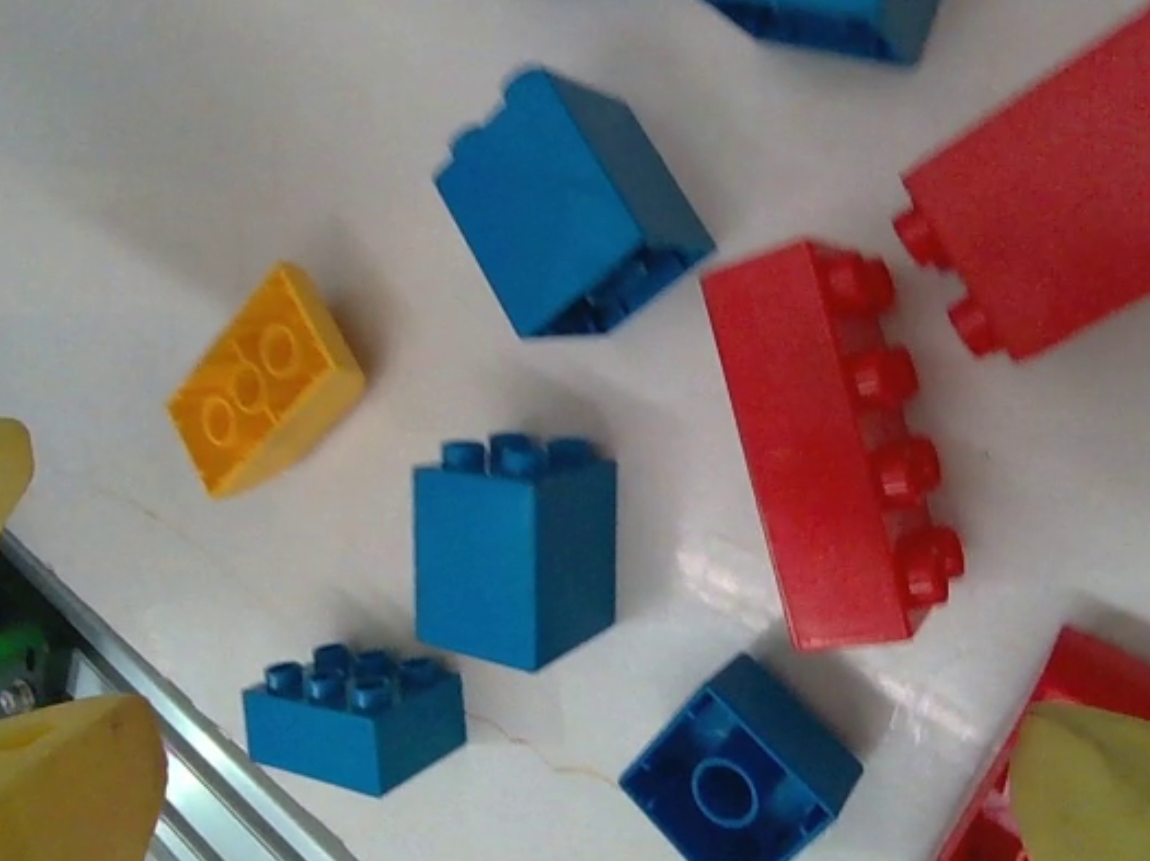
> If the small blue lego seen at (515,515) were pushed straight toward the blue brick seen at (743,778), which way would it move from the camera's view, right or left?
Right
> The red lego seen at (815,380) is not as close as the small blue lego seen at (515,515) to which side edge of the photo, right or left?
Left
